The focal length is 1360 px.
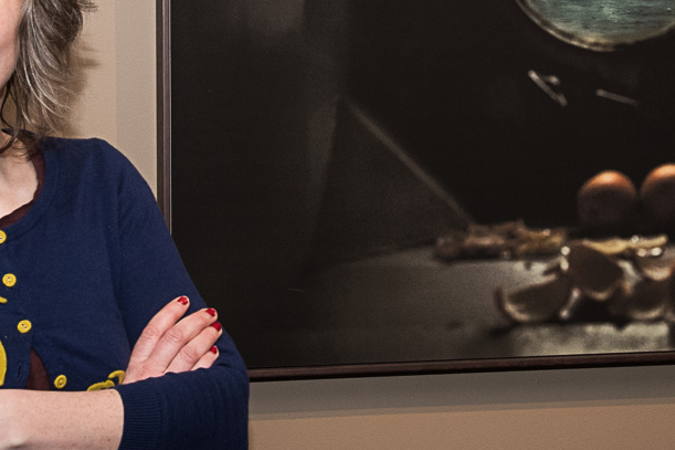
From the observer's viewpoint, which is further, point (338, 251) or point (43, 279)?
point (338, 251)

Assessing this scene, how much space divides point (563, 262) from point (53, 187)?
3.60ft

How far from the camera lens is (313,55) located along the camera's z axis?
2.31 meters

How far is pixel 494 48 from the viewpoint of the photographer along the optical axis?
7.78ft

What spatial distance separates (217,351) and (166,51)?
76cm

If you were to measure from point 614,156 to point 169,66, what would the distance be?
0.80m

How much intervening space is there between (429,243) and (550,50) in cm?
40

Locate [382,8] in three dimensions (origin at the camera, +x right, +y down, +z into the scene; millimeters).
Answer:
(77, -371, 2329)

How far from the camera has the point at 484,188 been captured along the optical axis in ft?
7.80

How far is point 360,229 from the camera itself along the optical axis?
234cm

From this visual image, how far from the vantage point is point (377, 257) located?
2.35 m

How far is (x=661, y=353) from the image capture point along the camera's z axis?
8.08 ft

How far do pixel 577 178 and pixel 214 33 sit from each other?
684 mm

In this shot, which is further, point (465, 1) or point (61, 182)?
point (465, 1)

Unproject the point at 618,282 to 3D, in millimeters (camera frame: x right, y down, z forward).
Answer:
(497, 101, 2438)

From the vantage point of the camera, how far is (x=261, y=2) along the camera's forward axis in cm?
228

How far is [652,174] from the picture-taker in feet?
7.98

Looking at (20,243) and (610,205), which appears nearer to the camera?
(20,243)

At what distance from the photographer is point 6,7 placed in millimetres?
1526

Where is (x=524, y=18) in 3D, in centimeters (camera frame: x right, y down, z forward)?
(32, -36, 238)

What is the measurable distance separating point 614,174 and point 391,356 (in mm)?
510
